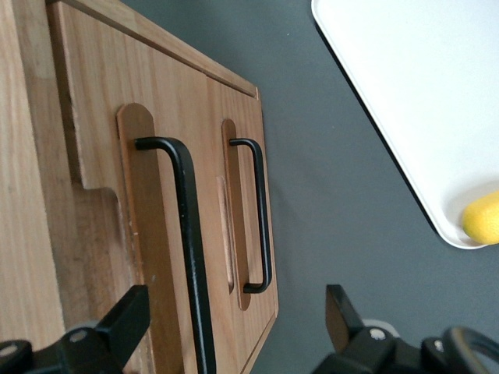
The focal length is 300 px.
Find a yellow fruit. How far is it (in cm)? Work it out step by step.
Pixel: (483, 217)
Opposite edges: (480, 198), (480, 243)
Apparent size = 243 - 198 = 45 px
Real size ~ 5.0 cm
Distance from the camera = focal length * real size / apparent size = 300 * 5.0 / 45 = 33.3 cm
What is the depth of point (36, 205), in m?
0.13
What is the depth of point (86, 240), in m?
0.15
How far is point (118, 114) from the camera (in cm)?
16.7
